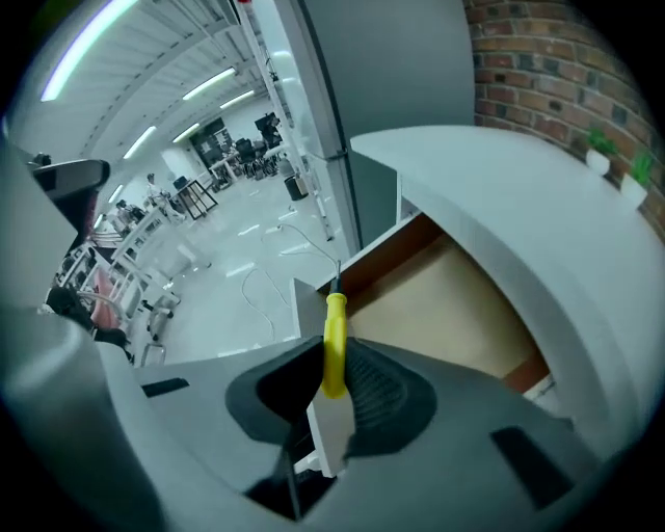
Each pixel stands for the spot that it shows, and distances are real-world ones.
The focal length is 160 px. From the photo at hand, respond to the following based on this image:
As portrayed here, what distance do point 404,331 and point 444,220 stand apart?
0.211 metres

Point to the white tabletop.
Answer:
[520,208]

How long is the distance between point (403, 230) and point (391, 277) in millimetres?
113

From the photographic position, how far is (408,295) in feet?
0.933

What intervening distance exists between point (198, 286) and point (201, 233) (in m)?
1.426

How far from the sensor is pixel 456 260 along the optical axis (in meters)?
0.246

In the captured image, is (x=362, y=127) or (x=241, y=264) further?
(x=241, y=264)

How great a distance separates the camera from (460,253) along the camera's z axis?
9.68 inches

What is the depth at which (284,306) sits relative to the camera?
3.088 ft

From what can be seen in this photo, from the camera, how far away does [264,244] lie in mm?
1389

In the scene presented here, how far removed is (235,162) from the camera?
125.03 inches

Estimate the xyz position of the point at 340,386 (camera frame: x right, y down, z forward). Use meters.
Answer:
(0.004, 0.088, 0.098)

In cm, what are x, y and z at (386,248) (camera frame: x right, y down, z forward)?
(9.3, -2.9, 27.3)

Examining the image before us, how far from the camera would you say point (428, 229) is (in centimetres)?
26.1

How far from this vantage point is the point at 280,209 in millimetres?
1758

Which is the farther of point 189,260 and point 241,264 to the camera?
point 189,260

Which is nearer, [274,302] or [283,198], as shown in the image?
[274,302]

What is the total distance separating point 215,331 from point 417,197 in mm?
1368
